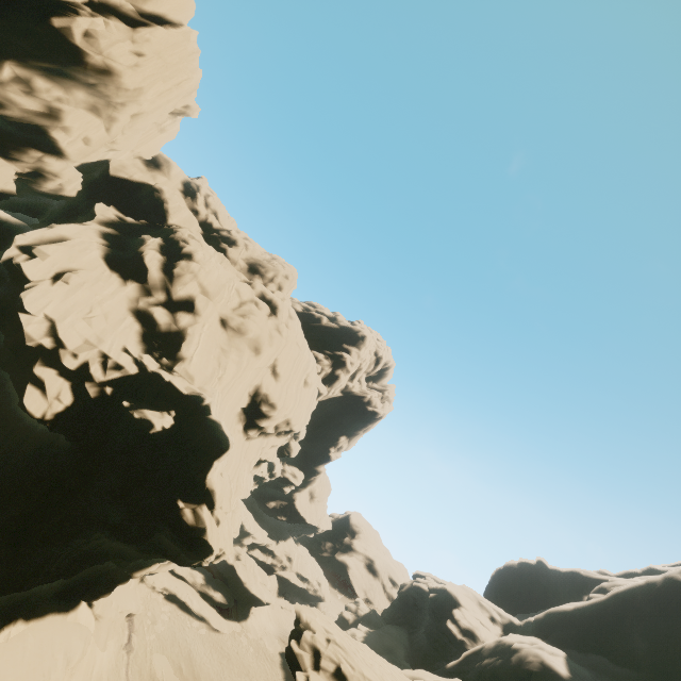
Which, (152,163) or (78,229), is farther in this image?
(152,163)

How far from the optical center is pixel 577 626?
4044cm

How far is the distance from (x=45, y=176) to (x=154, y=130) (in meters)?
14.6

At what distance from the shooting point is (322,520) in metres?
70.2

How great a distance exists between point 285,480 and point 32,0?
59.2m

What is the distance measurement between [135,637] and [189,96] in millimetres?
52995

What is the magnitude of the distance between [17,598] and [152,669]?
16.6 meters

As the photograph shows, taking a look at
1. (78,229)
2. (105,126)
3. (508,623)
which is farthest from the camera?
(508,623)

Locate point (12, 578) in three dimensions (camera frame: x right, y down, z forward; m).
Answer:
(-15.59, 11.30, 16.17)

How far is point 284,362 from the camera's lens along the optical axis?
31.7 meters

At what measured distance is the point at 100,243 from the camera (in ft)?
85.6

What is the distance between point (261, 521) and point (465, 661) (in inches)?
1506

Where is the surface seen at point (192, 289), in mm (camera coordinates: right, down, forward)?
(-12002, -4087, 27531)

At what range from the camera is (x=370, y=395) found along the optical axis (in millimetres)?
60500

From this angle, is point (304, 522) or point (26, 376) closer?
point (26, 376)

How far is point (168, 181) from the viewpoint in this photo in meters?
42.0

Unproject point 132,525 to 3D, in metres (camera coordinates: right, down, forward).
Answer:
(-10.06, 8.93, 16.47)

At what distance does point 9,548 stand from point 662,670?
55.9 meters

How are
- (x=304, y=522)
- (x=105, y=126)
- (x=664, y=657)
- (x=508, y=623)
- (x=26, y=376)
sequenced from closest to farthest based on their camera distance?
(x=26, y=376)
(x=105, y=126)
(x=664, y=657)
(x=508, y=623)
(x=304, y=522)

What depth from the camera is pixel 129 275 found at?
2548cm

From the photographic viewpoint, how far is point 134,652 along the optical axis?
31.9 meters

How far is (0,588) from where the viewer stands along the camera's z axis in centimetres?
1602

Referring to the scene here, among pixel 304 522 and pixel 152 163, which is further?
pixel 304 522
